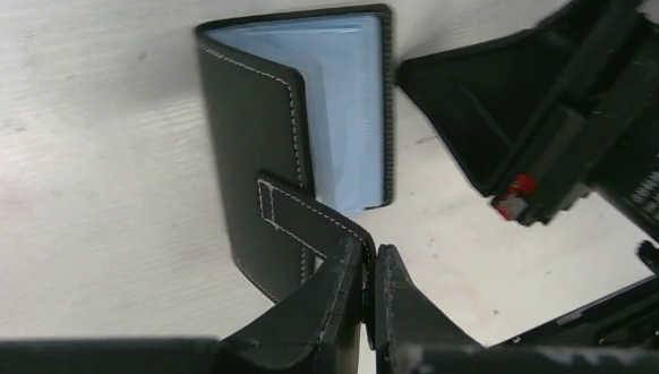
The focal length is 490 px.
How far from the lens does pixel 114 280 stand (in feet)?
0.79

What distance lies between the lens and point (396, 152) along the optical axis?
0.26 m

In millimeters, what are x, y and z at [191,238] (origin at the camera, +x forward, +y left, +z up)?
(244, 65, -25)

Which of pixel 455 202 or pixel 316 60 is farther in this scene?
pixel 455 202

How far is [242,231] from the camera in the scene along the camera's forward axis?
0.22 m

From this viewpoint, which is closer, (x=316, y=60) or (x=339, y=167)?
(x=316, y=60)

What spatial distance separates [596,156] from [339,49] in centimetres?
12.2

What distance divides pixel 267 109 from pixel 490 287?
0.782ft

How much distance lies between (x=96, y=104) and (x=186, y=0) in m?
0.05

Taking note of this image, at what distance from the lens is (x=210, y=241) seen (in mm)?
248

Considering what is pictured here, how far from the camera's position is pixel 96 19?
0.19 metres

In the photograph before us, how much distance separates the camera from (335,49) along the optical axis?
0.22m

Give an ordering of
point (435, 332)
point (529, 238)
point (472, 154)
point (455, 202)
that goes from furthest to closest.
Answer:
point (529, 238) → point (455, 202) → point (472, 154) → point (435, 332)

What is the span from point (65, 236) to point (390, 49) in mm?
166

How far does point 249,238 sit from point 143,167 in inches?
2.22

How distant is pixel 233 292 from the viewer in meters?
0.27

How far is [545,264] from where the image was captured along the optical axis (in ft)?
1.14

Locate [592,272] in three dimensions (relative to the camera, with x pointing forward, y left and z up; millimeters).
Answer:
(375, -215, -70)

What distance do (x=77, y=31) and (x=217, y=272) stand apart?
0.413 ft

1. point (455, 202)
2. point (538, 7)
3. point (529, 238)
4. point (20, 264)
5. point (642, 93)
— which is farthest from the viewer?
point (529, 238)

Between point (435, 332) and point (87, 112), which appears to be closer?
point (435, 332)

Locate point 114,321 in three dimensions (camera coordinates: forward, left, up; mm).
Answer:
(251, 104, -66)

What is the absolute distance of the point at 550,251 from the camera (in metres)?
0.34
